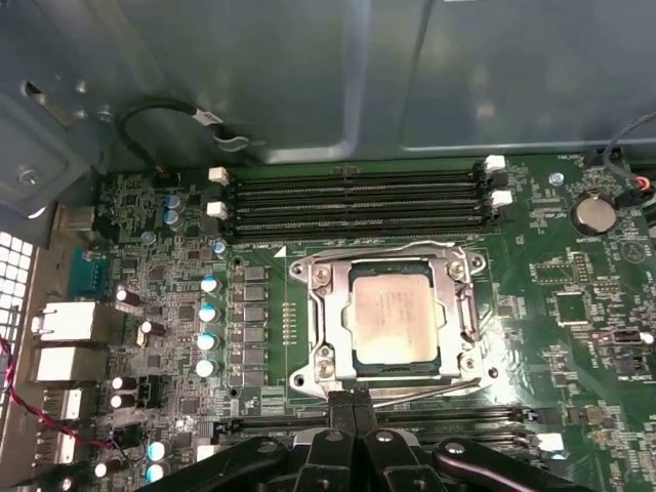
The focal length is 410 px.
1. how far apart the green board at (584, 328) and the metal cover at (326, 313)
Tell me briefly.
About 130 mm apart.
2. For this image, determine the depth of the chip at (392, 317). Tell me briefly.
It's about 198 mm away.
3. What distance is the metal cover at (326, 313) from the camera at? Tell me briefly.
It's roughly 202 mm from the lens.
